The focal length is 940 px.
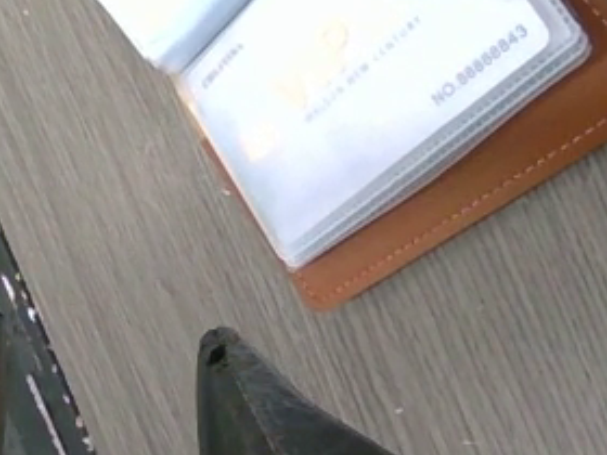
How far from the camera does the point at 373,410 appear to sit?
26.6cm

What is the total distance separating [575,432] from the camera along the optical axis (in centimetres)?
23.6

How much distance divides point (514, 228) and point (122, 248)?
130 millimetres

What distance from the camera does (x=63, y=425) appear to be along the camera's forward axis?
34.8 centimetres

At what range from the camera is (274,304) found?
275 mm

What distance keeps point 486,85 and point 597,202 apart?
3.7 cm

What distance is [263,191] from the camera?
9.58 inches

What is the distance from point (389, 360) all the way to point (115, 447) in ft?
0.41

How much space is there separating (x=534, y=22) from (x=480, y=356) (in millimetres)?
87

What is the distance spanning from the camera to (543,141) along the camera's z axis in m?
0.21

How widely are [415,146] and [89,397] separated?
17.7cm

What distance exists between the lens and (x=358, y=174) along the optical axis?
0.23 meters

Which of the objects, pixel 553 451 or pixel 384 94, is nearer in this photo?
pixel 384 94

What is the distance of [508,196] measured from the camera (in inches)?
8.68

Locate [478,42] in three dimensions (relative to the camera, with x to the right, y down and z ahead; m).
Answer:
(0.034, -0.038, 0.202)

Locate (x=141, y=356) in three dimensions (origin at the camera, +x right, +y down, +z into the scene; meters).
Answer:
(-0.055, 0.043, 0.312)

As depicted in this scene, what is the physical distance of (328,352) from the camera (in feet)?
0.88

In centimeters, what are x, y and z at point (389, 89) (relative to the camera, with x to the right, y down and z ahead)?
(1.8, -3.0, 21.6)

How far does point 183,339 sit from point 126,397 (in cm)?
4.1
